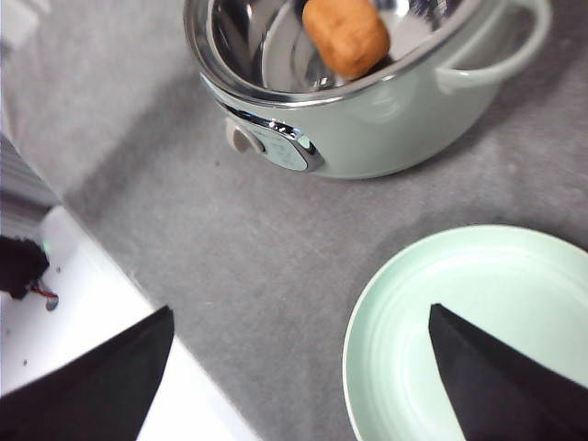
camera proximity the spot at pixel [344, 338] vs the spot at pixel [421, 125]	The spot at pixel [421, 125]
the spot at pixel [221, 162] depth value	17.3 in
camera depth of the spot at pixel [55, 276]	18.9 in
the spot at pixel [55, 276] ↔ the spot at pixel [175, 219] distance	6.6 in
